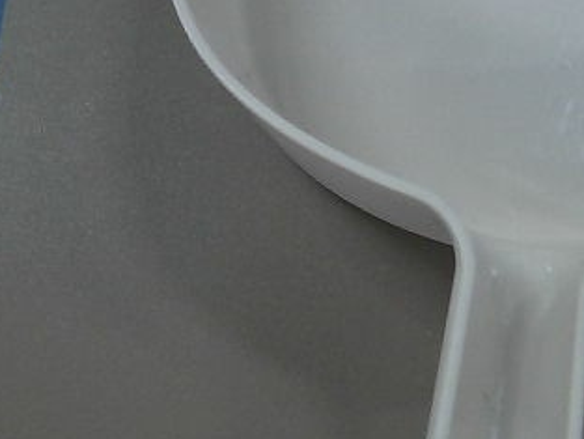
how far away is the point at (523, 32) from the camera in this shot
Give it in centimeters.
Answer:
26.7 cm.
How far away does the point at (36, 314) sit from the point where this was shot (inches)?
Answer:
10.4 in.
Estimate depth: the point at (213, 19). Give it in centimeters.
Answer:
25.6 cm.
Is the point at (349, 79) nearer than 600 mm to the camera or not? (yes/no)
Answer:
Yes.
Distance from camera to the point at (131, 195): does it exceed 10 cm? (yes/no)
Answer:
Yes.
